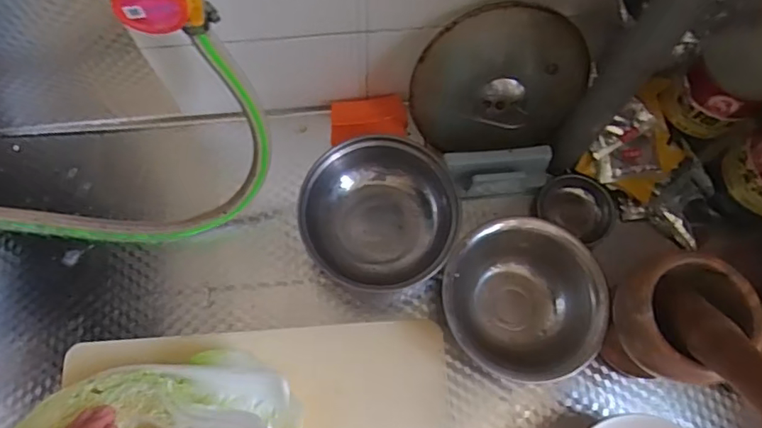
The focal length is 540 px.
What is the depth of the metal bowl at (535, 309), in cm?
49.0
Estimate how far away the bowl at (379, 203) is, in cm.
51.0
